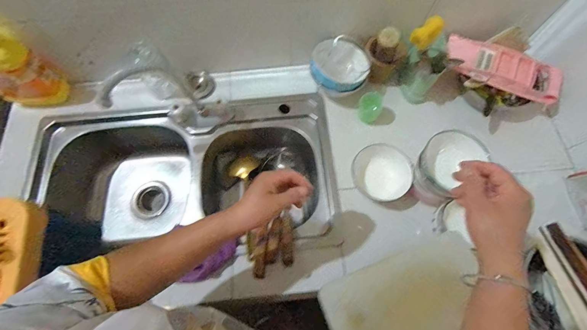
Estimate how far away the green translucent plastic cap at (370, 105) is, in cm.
70.5
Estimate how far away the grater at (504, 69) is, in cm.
70.5
